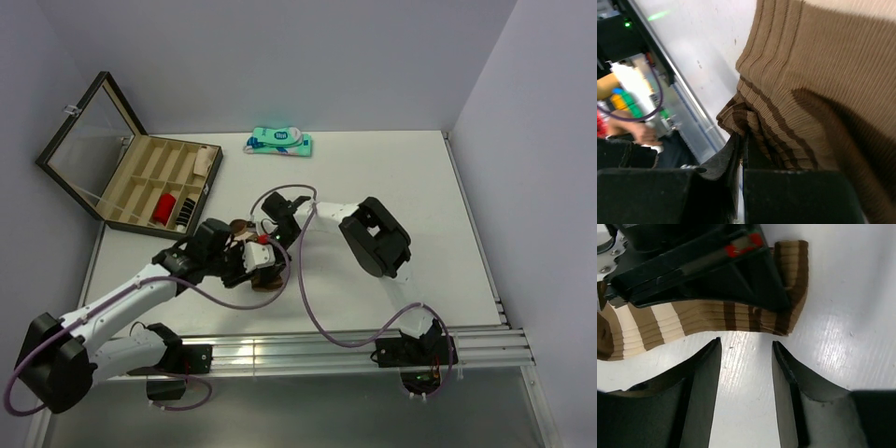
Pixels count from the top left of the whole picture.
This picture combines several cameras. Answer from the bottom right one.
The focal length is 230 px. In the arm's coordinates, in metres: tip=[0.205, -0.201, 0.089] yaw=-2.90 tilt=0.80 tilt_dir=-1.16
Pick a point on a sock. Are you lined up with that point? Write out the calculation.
Sock: pixel (668, 322)
Spot straight below the gripper: (762, 329)
Gap right in the image ~ -0.097 m
Gap up in the image ~ 0.004 m
Image right, in the arm's axes = (cos(yaw), sin(yaw)) = (cos(-2.90), sin(-2.90)) = (-0.971, -0.239)
Image up, in the arm's axes = (-sin(yaw), cos(yaw)) = (0.239, -0.971)
Move = gap right * image right + gap up * image up = -0.097 * (-0.971, -0.239) + 0.004 * (0.239, -0.971) = (0.095, 0.019) m
Goal = tip + move = (0.205, -0.201) + (0.095, 0.019) = (0.300, -0.182) m
Distance to move = sqrt(0.095**2 + 0.019**2) = 0.097 m
Lined up (within 0.02 m)? 0.097 >= 0.02, so no
